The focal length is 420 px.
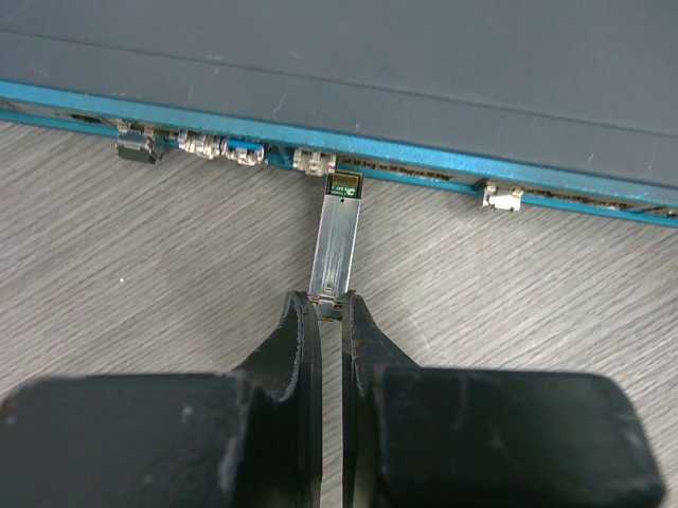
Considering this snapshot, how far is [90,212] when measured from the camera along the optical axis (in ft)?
0.551

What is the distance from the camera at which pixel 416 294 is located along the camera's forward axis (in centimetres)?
16.8

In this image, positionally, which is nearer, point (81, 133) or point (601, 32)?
point (601, 32)

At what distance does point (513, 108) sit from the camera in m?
0.129

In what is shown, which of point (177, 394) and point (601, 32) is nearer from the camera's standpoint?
point (177, 394)

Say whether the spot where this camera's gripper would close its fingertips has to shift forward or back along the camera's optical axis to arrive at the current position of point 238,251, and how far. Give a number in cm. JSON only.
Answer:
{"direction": "forward", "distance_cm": 1.9}

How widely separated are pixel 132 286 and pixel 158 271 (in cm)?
1.2

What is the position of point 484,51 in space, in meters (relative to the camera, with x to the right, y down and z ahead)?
(0.045, -0.064, 0.129)

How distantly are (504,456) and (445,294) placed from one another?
5.57 inches

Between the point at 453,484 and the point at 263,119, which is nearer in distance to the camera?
the point at 453,484

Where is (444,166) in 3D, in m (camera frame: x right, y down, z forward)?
(0.032, -0.028, 0.128)

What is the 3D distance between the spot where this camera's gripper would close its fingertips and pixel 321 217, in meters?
0.033

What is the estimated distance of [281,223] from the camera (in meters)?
0.169

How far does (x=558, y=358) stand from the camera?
6.61 inches

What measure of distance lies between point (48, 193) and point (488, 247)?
18.1cm

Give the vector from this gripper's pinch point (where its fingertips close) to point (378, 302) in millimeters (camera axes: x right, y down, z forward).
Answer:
(19, 0, 19)

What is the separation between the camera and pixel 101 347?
166 mm

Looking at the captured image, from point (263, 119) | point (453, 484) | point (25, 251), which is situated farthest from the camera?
point (25, 251)

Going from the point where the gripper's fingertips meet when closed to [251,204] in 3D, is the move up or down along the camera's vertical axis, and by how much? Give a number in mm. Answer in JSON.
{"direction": "up", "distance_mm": 39}

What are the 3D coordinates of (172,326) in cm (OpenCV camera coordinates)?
(-6.7, 2.8, 16.6)

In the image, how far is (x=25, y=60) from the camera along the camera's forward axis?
0.127 meters

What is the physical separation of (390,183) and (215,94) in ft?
0.248

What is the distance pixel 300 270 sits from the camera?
168 millimetres

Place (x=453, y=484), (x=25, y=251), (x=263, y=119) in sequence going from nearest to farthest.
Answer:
(x=453, y=484) < (x=263, y=119) < (x=25, y=251)

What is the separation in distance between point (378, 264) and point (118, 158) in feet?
0.377

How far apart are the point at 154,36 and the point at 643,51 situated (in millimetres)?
154

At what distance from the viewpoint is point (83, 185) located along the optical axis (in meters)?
0.168
